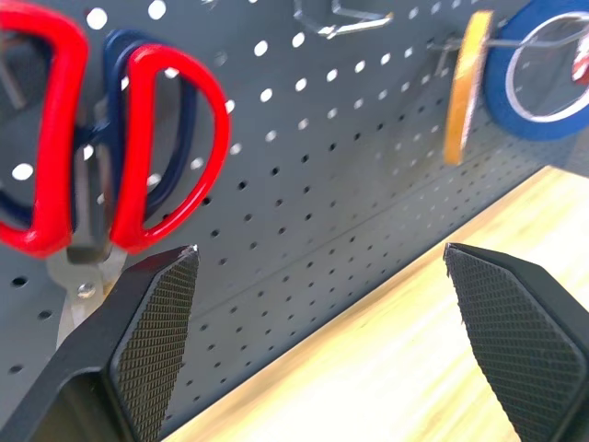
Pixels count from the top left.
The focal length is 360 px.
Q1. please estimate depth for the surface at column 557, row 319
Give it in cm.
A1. 6 cm

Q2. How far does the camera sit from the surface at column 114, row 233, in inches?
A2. 6 in

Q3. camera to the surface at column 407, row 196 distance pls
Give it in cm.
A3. 34 cm

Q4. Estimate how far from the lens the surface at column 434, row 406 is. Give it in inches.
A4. 11 in

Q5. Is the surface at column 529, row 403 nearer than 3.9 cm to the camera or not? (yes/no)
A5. No

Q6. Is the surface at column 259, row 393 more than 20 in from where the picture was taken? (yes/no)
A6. No

